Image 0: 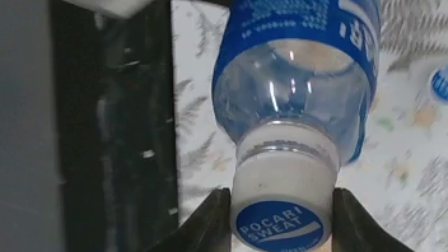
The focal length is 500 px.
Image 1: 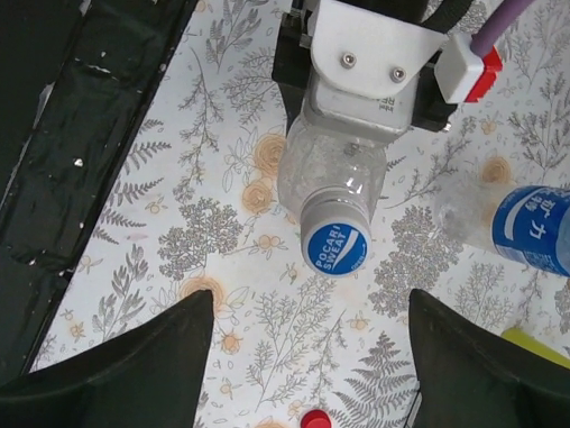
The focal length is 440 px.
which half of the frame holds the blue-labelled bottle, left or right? Right
